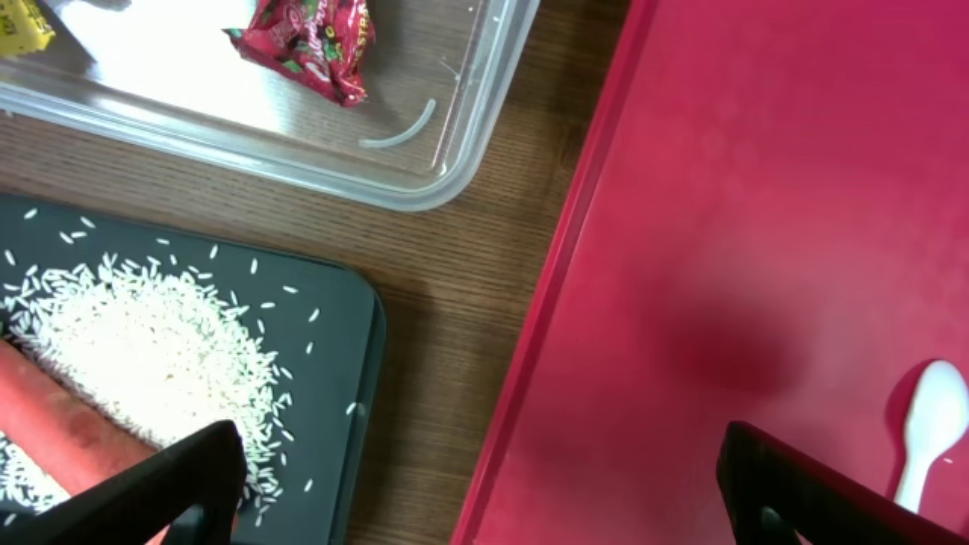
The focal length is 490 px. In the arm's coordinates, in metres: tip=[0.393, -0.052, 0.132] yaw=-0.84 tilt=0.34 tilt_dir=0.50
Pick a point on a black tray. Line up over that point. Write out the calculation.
Black tray: pixel (335, 373)
Going straight down, the gripper lands at: (459, 305)
Offset right in the picture ≈ -0.059 m
Offset up in the picture ≈ -0.032 m
Picture right, in the arm's axes = (cos(yaw), sin(yaw)) = (cos(-0.84), sin(-0.84)) = (0.667, -0.745)
Picture up, in the arm's axes = (-sin(yaw), cos(yaw)) = (0.745, 0.667)
Move = offset right × picture right + offset up × picture up = -0.059 × (0.667, -0.745) + (-0.032) × (0.745, 0.667) = (-0.063, 0.023) m
Target = tip + move = (0.393, -0.052) + (-0.063, 0.023) = (0.330, -0.029) m
Distance to move = √((-0.063)² + 0.023²) = 0.067 m
Lined up before the move (within 0.02 m)? 0.067 ≥ 0.02, so no
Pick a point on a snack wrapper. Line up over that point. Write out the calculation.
Snack wrapper: pixel (294, 31)
Going straight down, the gripper lands at: (459, 305)
Offset right in the picture ≈ -0.061 m
Offset up in the picture ≈ 0.110 m
Picture right, in the arm's axes = (cos(yaw), sin(yaw)) = (cos(-0.84), sin(-0.84)) = (0.667, -0.745)
Picture up, in the arm's axes = (-sin(yaw), cos(yaw)) = (0.745, 0.667)
Move = offset right × picture right + offset up × picture up = -0.061 × (0.667, -0.745) + 0.110 × (0.745, 0.667) = (0.041, 0.119) m
Target = tip + move = (0.393, -0.052) + (0.041, 0.119) = (0.434, 0.067) m
Distance to move = √(0.041² + 0.119²) = 0.126 m
Lined up before the move (within 0.02 m)? 0.126 ≥ 0.02, so no
